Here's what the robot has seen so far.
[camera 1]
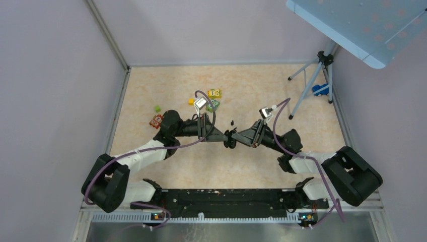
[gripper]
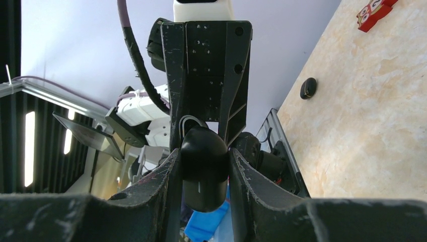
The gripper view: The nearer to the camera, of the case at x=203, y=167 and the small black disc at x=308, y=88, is the case.
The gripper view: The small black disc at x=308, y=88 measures 1.5in across.
